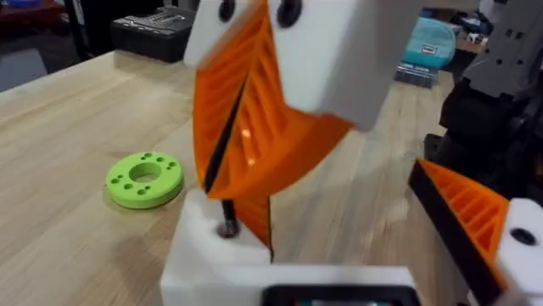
Does the bare white holder at x=212, y=246 fall at a range of less than 6 centimeters from the camera? Reply YES or NO. -> NO
Does point x=99, y=79 fall at a range of less than 30 centimeters from the camera? Reply YES or NO. -> NO
Does point x=322, y=85 fall at a range of less than 7 centimeters from the camera? Reply YES or NO. -> NO
Does point x=154, y=270 fall at a range of less than 60 centimeters from the camera? Reply YES or NO. -> YES
Does point x=288, y=288 fall at a range of less than 10 centimeters from the camera? Reply YES or NO. -> YES
Does point x=271, y=286 fall at a range of less than 16 centimeters from the camera? Reply YES or NO. -> YES
